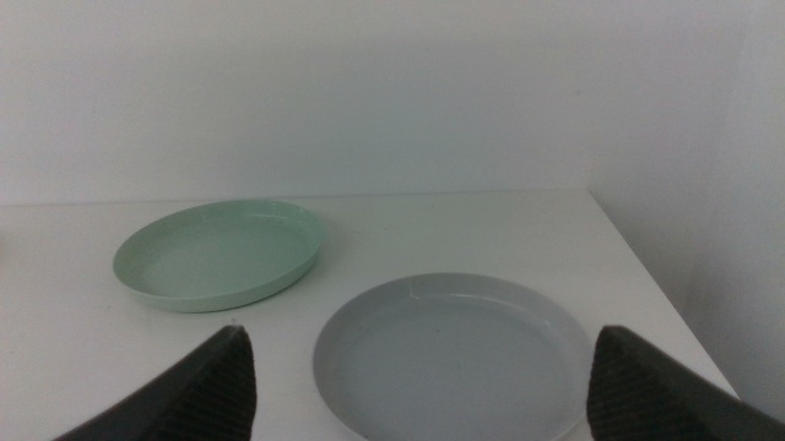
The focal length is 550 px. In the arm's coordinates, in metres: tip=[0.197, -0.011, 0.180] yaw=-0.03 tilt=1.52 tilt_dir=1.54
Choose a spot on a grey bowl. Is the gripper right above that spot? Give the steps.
Grey bowl: pixel (453, 355)
Spot straight below the gripper: below the image
Gap right in the image ≈ 0.030 m
Gap up in the image ≈ 0.226 m
Image right, in the arm's axes = (cos(yaw), sin(yaw)) = (cos(-0.03), sin(-0.03)) = (1.000, -0.030)
Image up, in the arm's axes = (-sin(yaw), cos(yaw)) = (0.030, 1.000)
Move = gap right · image right + gap up · image up = 0.030 · (1.000, -0.030) + 0.226 · (0.030, 1.000) = (0.037, 0.225) m
Target = tip + move = (0.197, -0.011) + (0.037, 0.225) = (0.234, 0.214) m
Length of the move = √(0.037² + 0.225²) = 0.228 m
Lined up (within 0.02 m)? 0.228 ≥ 0.02, so no
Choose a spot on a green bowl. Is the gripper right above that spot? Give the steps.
Green bowl: pixel (221, 255)
Spot straight below the gripper: below the image
Gap right in the image ≈ -0.178 m
Gap up in the image ≈ 0.384 m
Image right, in the arm's axes = (cos(yaw), sin(yaw)) = (cos(-0.03), sin(-0.03)) = (1.000, -0.030)
Image up, in the arm's axes = (-sin(yaw), cos(yaw)) = (0.030, 1.000)
Move = gap right · image right + gap up · image up = -0.178 · (1.000, -0.030) + 0.384 · (0.030, 1.000) = (-0.166, 0.389) m
Target = tip + move = (0.197, -0.011) + (-0.166, 0.389) = (0.031, 0.378) m
Length of the move = √((-0.166)² + 0.389²) = 0.423 m
Lined up (within 0.02 m)? 0.423 ≥ 0.02, so no
